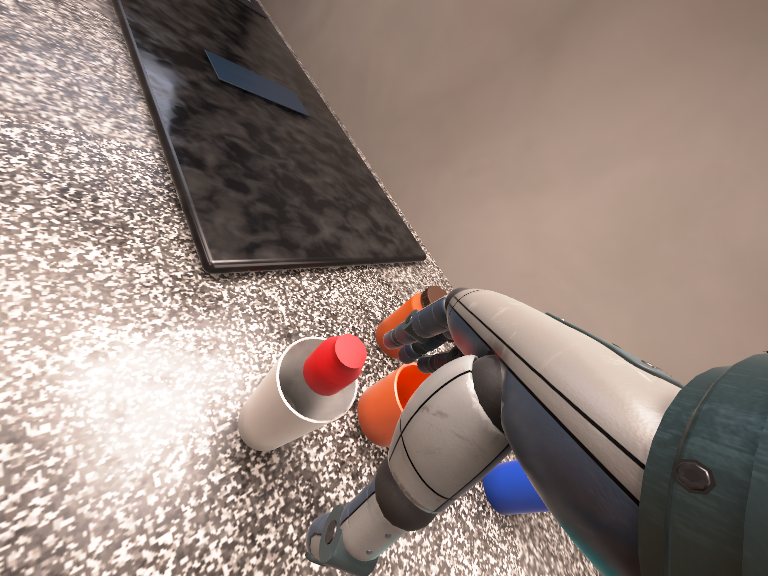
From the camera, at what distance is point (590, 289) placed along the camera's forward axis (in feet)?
2.740

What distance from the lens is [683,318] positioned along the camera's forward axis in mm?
713

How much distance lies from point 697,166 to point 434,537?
3.238 feet

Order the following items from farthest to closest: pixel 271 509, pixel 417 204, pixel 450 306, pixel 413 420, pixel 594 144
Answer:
pixel 417 204 → pixel 594 144 → pixel 271 509 → pixel 450 306 → pixel 413 420

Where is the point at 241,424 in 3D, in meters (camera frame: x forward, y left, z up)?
(0.290, 0.151, -0.144)

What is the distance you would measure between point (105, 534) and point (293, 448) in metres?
0.155

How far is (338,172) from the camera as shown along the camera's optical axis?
28.49 inches

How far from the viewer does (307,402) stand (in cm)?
32.2

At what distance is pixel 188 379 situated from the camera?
301mm

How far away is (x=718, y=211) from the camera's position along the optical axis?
656 millimetres

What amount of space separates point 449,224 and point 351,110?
33.01 inches

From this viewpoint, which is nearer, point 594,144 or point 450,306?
point 450,306

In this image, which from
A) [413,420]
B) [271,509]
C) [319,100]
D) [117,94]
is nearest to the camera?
[413,420]

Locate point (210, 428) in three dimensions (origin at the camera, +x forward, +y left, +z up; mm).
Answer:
(288, 182, -147)

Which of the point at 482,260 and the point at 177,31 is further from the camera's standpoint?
the point at 482,260

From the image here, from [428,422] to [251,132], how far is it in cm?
70.1

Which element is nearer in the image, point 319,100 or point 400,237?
point 400,237

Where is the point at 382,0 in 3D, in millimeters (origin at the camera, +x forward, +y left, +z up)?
(1218, 7, 1275)

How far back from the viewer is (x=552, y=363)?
0.063 meters

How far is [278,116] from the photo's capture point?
704 mm

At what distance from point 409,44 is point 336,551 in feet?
5.054

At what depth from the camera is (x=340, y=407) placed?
25.6cm

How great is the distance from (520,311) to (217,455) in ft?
1.079
